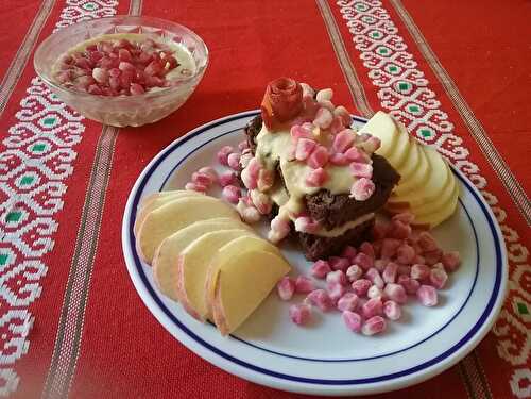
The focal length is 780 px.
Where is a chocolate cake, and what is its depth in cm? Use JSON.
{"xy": [336, 206], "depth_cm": 46.2}
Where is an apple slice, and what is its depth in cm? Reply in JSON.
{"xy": [177, 220], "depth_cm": 46.9}
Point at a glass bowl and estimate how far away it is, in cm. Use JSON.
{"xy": [122, 104], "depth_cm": 55.1}
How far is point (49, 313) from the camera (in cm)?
46.7
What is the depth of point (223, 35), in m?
0.693
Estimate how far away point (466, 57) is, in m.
0.682
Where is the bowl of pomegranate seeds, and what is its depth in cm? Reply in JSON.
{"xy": [123, 67], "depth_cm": 56.9}
